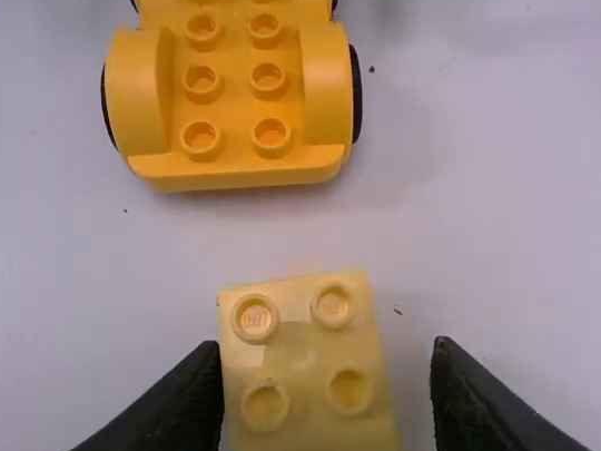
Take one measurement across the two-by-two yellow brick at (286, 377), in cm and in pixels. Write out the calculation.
True span ≈ 3.2 cm
Edge pixels: (224, 384), (384, 367)
Span in the image = √((384 − 224)² + (384 − 367)²) = 161 px
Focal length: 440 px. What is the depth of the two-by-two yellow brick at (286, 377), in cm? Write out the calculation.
Depth = focal length × true span ÷ span in the image = 440 × 3.2 ÷ 161 = 8.7 cm
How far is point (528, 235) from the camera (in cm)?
12.2
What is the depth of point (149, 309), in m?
0.109
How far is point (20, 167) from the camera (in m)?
0.121
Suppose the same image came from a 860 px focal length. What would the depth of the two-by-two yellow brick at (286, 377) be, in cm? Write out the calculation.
Depth = focal length × true span ÷ span in the image = 860 × 3.2 ÷ 161 = 17.1 cm
